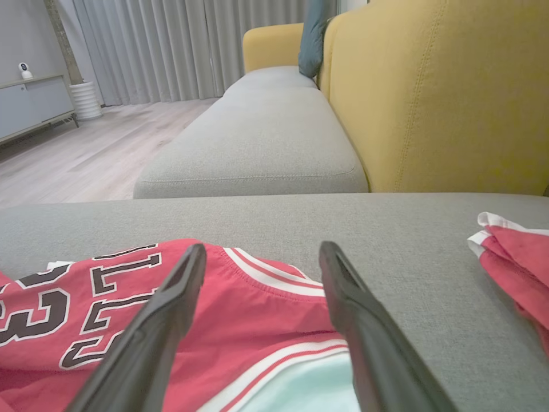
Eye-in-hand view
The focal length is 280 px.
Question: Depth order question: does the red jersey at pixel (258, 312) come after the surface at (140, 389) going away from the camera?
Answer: Yes

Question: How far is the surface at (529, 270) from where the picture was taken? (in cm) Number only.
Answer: 21

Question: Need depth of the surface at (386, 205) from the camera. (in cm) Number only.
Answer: 42

